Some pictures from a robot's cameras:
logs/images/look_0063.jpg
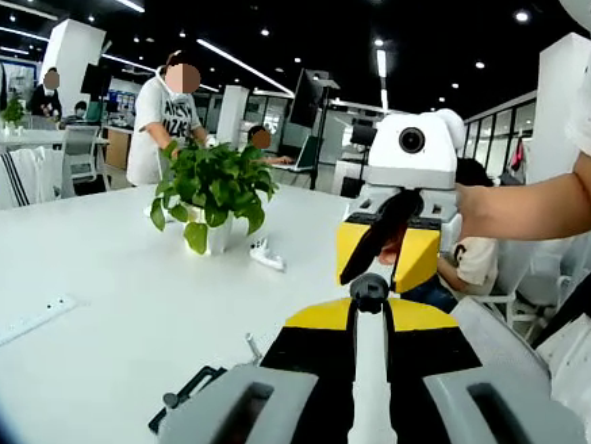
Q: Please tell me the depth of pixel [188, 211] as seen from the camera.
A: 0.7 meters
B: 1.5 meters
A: A: 0.7 meters
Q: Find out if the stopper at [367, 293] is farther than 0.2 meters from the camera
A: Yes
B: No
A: B: No
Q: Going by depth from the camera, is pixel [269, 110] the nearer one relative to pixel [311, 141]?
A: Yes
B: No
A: B: No
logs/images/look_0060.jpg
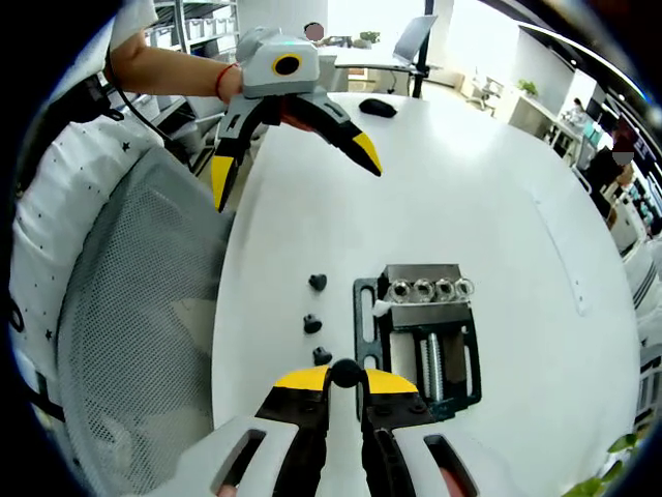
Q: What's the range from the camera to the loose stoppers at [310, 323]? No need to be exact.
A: 0.2 meters
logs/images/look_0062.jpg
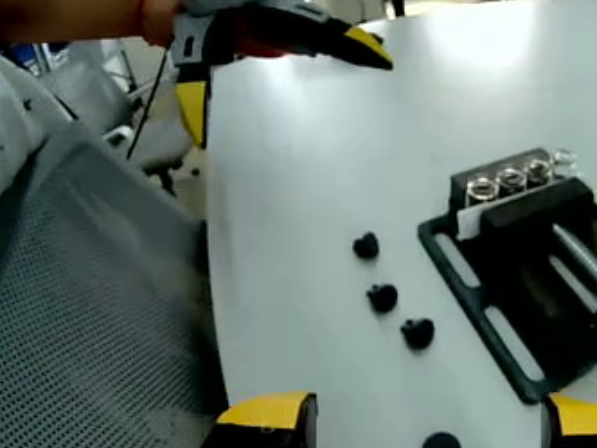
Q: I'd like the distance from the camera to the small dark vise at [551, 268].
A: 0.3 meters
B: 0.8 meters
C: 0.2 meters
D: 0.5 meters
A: C: 0.2 meters
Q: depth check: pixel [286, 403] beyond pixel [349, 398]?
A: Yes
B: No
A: B: No
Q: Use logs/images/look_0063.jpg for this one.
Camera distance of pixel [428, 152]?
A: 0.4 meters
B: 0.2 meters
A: B: 0.2 meters
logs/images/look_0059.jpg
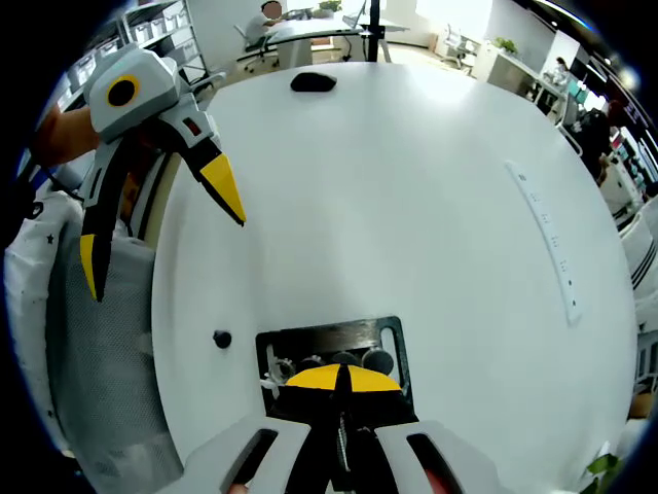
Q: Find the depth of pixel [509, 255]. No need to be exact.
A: 0.2 meters
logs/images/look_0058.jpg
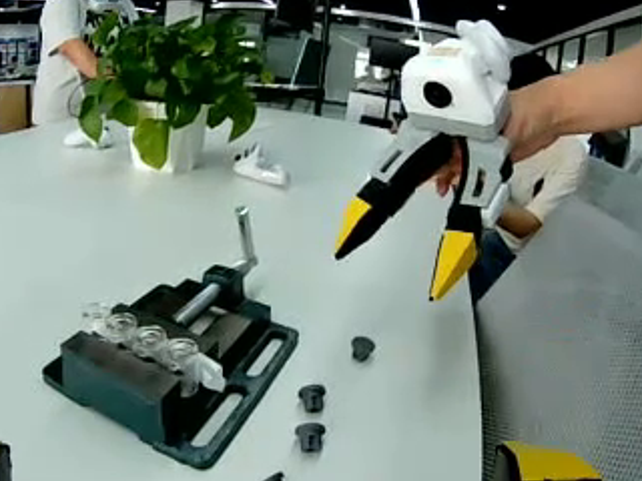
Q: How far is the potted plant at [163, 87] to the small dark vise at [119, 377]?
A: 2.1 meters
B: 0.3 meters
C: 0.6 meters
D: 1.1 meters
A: C: 0.6 meters
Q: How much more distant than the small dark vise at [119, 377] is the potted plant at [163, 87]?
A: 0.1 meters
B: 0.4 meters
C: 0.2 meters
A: B: 0.4 meters
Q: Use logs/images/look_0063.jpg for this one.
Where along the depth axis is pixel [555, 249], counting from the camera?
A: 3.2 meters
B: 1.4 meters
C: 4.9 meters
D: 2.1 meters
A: B: 1.4 meters
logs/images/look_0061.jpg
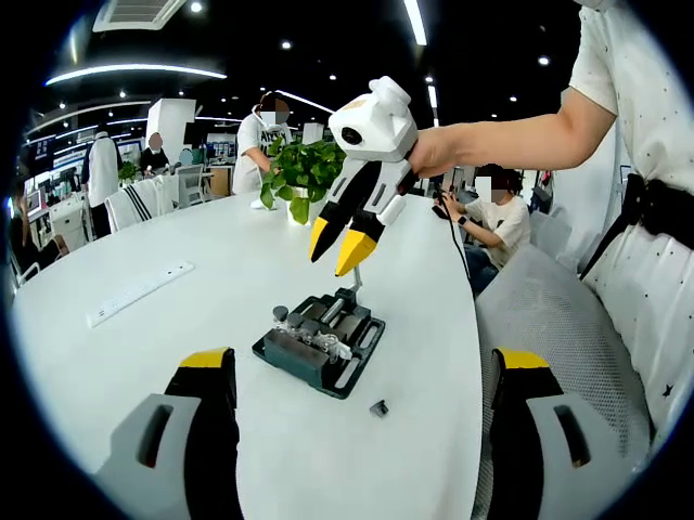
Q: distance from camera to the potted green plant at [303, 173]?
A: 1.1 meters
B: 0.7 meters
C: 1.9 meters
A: B: 0.7 meters
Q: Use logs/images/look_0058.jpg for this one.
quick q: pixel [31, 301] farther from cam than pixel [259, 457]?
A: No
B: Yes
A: B: Yes
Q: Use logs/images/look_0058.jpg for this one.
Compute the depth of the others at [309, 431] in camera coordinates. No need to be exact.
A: 0.2 meters
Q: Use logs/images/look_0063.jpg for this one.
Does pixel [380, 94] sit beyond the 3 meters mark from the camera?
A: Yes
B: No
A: A: Yes
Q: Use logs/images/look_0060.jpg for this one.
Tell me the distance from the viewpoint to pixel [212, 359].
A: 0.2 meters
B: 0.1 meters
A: A: 0.2 meters
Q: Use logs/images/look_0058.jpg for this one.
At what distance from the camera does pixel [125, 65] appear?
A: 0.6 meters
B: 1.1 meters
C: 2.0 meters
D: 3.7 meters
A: A: 0.6 meters
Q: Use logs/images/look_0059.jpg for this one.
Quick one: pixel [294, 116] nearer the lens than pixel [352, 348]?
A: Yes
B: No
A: B: No
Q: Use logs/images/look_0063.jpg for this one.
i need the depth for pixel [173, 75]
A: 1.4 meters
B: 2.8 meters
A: A: 1.4 meters
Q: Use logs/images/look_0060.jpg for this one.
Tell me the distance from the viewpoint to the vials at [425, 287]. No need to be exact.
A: 0.2 meters
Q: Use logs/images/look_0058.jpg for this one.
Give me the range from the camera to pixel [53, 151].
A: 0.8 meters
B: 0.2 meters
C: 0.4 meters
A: A: 0.8 meters
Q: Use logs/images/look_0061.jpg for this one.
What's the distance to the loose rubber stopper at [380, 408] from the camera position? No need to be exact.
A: 0.2 meters
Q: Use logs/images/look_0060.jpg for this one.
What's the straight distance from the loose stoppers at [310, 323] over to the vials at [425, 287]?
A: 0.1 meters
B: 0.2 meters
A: A: 0.1 meters
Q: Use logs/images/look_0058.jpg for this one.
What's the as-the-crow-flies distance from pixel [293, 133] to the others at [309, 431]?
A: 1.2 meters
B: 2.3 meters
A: A: 1.2 meters
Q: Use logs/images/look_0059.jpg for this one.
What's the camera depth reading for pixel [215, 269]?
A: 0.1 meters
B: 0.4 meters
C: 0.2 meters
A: C: 0.2 meters
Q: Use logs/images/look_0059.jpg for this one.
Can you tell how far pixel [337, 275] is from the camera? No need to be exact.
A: 0.2 meters
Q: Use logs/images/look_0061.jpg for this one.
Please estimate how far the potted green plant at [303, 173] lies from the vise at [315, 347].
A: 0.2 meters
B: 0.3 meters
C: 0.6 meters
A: C: 0.6 meters
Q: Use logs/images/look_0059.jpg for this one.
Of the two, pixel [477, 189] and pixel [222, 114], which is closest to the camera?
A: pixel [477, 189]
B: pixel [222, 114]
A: A: pixel [477, 189]
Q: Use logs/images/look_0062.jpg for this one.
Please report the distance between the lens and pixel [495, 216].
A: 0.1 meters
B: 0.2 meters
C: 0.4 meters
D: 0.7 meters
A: B: 0.2 meters
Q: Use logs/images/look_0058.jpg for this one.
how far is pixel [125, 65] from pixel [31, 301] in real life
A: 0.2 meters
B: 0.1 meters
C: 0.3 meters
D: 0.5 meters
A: D: 0.5 meters
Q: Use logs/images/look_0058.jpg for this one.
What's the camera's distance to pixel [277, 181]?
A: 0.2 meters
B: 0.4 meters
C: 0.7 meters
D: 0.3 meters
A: C: 0.7 meters
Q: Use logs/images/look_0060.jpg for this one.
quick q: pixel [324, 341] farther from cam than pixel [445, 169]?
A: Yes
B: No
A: B: No
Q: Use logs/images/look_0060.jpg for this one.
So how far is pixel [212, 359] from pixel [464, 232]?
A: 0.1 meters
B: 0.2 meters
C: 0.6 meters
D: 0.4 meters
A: D: 0.4 meters
